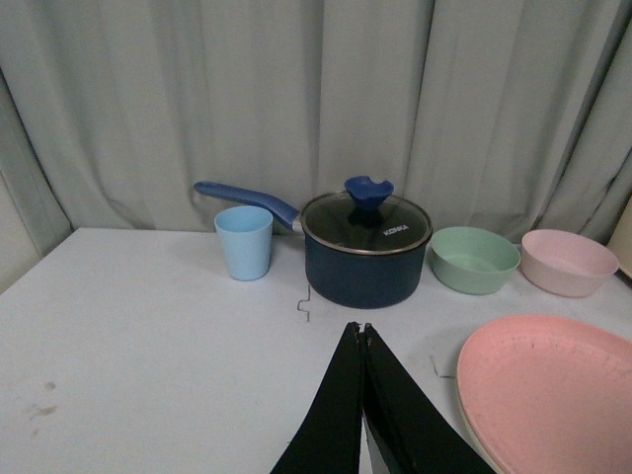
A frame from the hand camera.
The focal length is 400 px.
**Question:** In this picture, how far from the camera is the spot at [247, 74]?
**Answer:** about 49.2cm

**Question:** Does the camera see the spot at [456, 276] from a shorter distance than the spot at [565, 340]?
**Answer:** no

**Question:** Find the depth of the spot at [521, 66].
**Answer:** about 48.6cm

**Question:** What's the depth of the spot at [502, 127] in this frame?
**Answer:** about 53.1cm

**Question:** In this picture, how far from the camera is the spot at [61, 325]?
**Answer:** about 47.3cm

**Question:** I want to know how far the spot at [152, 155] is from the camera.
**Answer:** about 56.1cm

